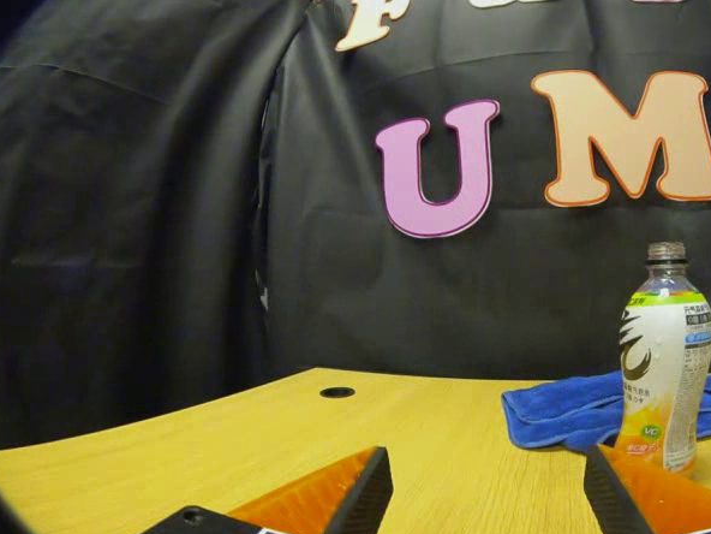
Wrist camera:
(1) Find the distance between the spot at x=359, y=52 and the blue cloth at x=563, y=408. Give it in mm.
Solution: around 994 mm
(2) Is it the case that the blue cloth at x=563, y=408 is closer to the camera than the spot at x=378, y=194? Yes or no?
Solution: yes
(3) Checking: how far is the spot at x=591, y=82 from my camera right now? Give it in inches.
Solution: around 21.7 in
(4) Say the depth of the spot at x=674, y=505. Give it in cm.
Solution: around 6.0 cm
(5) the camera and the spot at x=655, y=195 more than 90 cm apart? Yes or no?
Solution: no
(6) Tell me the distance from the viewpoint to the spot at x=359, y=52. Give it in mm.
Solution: around 871 mm
